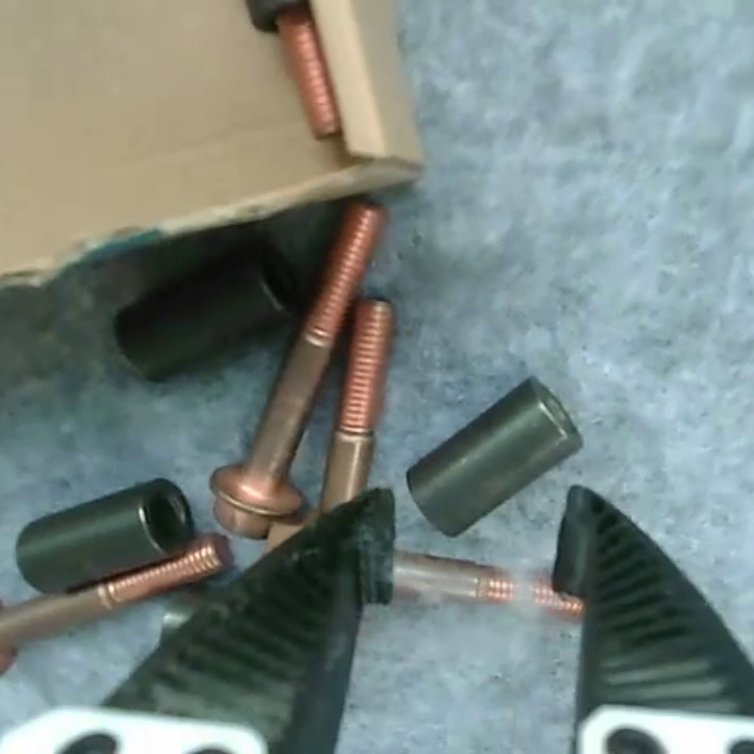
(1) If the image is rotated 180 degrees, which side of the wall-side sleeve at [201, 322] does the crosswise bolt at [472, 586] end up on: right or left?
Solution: left
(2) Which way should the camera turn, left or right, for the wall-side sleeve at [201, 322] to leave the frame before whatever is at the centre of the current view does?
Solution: right
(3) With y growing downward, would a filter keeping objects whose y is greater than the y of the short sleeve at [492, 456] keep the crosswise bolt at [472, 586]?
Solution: yes
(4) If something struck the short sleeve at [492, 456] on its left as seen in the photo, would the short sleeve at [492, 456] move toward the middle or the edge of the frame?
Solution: the edge
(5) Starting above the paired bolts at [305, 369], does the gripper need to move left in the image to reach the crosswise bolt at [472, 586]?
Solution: no
